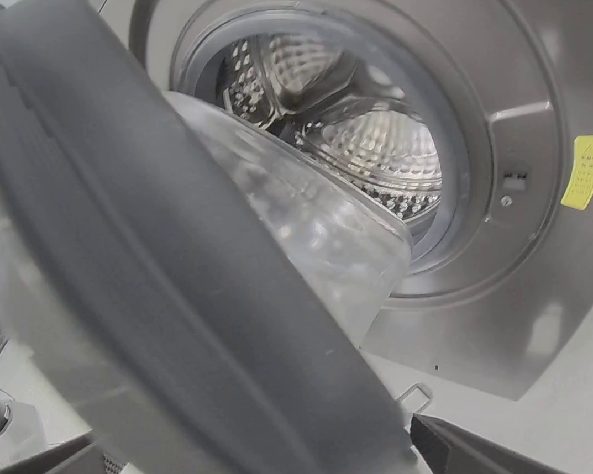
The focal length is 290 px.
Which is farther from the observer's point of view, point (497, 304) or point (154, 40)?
point (497, 304)

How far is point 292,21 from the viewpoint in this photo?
0.577 ft

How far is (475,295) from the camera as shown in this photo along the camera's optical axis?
0.903 ft

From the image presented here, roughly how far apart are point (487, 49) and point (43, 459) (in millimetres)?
250

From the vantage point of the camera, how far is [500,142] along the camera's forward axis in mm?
167

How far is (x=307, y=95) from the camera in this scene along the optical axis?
0.56 m

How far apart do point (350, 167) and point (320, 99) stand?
5.82 inches

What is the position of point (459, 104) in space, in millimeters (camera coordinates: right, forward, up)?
(104, 167, 87)

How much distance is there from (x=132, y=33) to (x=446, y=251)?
1.234 ft

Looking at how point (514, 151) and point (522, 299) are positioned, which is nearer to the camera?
point (514, 151)

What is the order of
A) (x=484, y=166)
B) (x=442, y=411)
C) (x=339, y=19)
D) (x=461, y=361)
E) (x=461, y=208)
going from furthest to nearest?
1. (x=442, y=411)
2. (x=461, y=361)
3. (x=461, y=208)
4. (x=484, y=166)
5. (x=339, y=19)

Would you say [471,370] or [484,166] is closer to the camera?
[484,166]

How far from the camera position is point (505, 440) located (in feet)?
1.20

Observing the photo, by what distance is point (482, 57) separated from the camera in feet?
0.45

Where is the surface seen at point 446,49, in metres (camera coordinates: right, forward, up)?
(0.088, 0.147, 0.111)

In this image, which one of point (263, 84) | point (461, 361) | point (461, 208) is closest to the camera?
point (461, 208)

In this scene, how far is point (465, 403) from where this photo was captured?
44.5 cm

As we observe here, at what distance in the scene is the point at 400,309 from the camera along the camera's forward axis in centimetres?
37.9

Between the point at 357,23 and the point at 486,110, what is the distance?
94 millimetres

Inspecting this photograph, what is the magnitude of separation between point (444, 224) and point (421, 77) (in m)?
0.13

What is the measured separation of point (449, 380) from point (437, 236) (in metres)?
0.37

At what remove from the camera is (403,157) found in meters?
0.51

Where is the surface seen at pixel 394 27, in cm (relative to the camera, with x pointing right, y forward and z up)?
(6.0, 15.2, 12.7)
